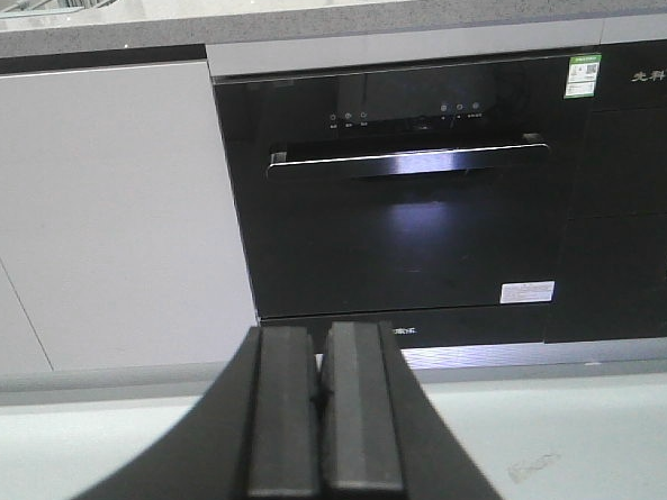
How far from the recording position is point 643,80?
86.1 cm

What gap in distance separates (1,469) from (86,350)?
295 millimetres

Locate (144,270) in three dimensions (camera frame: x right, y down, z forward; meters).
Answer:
(-0.356, 0.038, 1.053)

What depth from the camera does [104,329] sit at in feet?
3.767

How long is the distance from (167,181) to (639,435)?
102.2 cm

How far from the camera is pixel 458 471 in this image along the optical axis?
0.074 meters

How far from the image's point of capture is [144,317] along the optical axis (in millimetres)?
1124

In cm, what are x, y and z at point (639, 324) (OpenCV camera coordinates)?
(61.8, 14.9, 116.9)

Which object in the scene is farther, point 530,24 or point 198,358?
point 198,358

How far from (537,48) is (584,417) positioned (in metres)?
0.761

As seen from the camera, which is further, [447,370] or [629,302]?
[447,370]

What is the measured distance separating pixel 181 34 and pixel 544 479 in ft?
3.293

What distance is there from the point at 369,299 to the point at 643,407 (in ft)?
2.018

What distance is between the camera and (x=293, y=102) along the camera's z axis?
0.862 meters

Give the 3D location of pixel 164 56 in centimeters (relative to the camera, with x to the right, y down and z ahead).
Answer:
(-25.3, -29.1, 82.7)

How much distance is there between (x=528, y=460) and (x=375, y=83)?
77.6 cm

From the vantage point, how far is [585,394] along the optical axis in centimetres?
122.7

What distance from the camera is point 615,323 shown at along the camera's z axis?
45.86 inches

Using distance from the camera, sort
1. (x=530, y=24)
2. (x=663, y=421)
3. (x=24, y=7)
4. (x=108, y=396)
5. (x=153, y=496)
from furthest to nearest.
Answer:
1. (x=108, y=396)
2. (x=663, y=421)
3. (x=24, y=7)
4. (x=530, y=24)
5. (x=153, y=496)

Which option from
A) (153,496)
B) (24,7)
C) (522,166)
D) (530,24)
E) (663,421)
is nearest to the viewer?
(153,496)

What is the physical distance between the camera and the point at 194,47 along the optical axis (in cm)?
81.8

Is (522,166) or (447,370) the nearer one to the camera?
(522,166)

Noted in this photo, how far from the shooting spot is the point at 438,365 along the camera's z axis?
123.7cm
